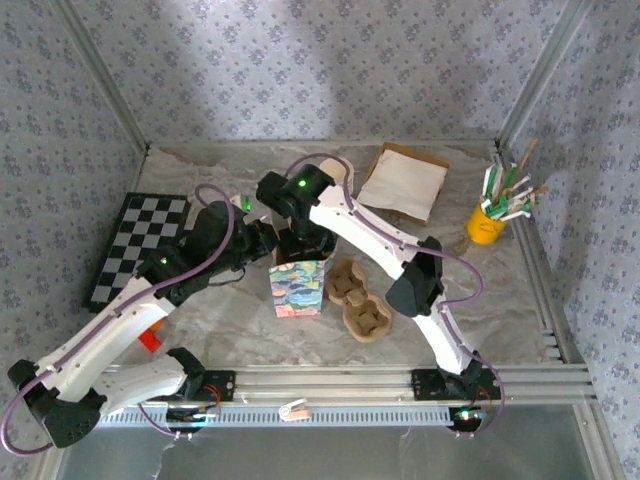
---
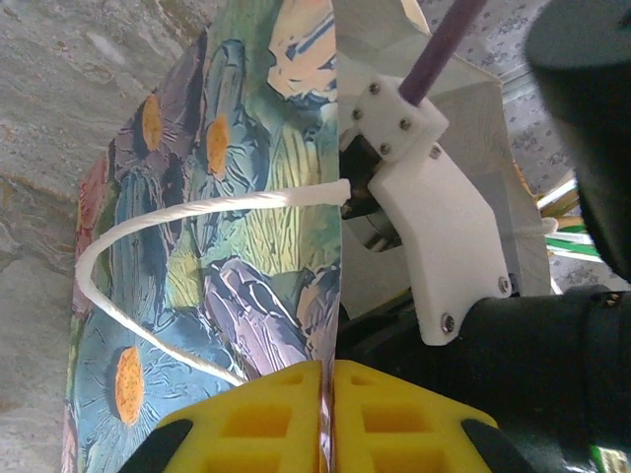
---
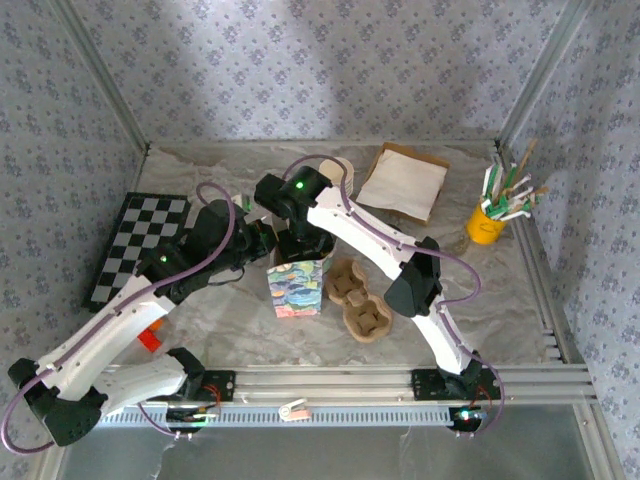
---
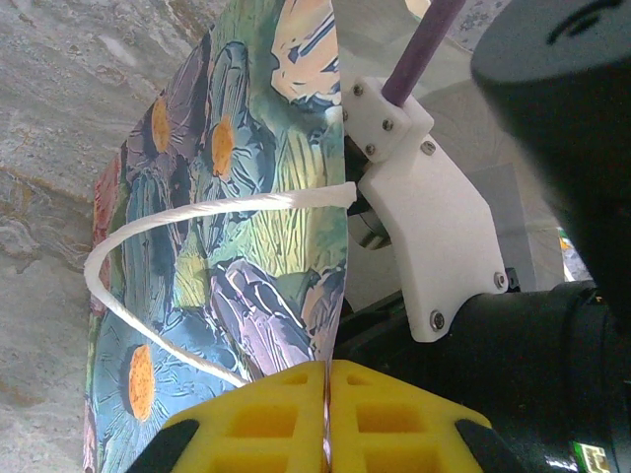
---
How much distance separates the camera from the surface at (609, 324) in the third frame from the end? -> The distance from the camera to the surface at (609, 324) in the third frame from the end is 89 millimeters.
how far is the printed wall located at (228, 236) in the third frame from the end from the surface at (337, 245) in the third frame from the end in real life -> Straight-line distance, the surface at (337, 245) in the third frame from the end to the printed wall located at (228, 236) in the third frame from the end: 49 millimeters.
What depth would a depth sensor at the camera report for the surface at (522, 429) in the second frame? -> Along the camera's viewing axis, the surface at (522, 429) in the second frame is 93 millimeters out.
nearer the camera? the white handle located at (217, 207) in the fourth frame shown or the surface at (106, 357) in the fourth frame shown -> Checking the white handle located at (217, 207) in the fourth frame shown against the surface at (106, 357) in the fourth frame shown, the one with less depth is the white handle located at (217, 207) in the fourth frame shown.
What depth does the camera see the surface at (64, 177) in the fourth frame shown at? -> In camera coordinates, the surface at (64, 177) in the fourth frame shown has a depth of 290 millimeters.
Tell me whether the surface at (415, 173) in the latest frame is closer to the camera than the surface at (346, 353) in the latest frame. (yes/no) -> no
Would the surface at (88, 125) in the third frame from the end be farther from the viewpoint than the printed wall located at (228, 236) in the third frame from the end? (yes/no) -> yes
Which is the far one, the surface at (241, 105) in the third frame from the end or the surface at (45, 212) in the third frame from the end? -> Of the surface at (241, 105) in the third frame from the end and the surface at (45, 212) in the third frame from the end, the more distant from the viewpoint is the surface at (45, 212) in the third frame from the end.
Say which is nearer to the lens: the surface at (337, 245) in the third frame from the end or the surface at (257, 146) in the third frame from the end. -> In the depth comparison of the surface at (337, 245) in the third frame from the end and the surface at (257, 146) in the third frame from the end, the closer one is the surface at (337, 245) in the third frame from the end.
